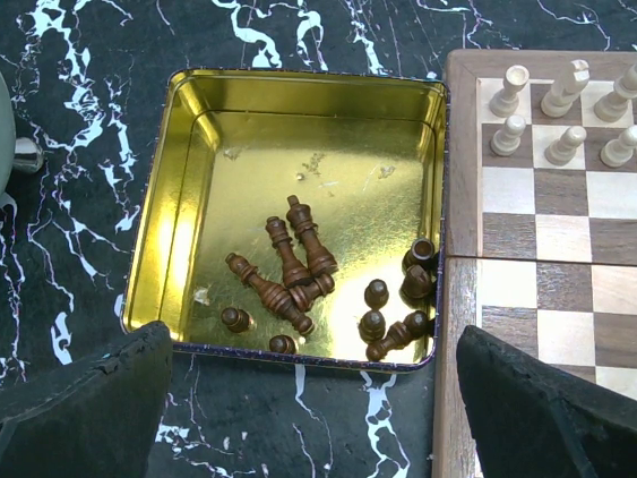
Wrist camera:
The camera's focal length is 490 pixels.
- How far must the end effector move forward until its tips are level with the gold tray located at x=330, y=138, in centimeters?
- Estimated 20.2 cm.
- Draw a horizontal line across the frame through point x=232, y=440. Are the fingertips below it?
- No.
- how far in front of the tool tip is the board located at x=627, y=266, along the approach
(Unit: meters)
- Something like 0.099 m.
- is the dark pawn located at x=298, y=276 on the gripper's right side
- No
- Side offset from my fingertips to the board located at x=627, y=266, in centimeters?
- Around 17.7 cm to the right.
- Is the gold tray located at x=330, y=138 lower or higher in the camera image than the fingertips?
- The gold tray located at x=330, y=138 is higher in the camera image.
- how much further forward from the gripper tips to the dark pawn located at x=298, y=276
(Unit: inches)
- Close to 4.2 in.
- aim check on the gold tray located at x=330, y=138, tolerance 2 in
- No
